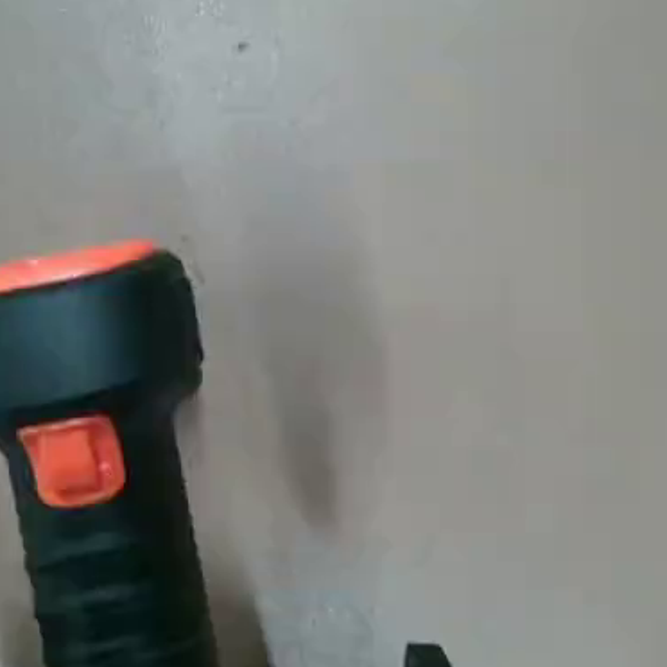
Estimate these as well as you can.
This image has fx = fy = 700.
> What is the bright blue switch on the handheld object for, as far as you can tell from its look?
The switch is orange, not blue; likely an on/off control.
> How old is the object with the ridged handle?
Can't tell from a photo.
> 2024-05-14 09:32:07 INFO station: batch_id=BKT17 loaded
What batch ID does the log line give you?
BKT17
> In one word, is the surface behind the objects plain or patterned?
Plain
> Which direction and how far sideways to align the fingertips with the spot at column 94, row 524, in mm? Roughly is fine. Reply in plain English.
The sideways correction needed to align the end effector with the spot at column 94, row 524 is 16 mm left.
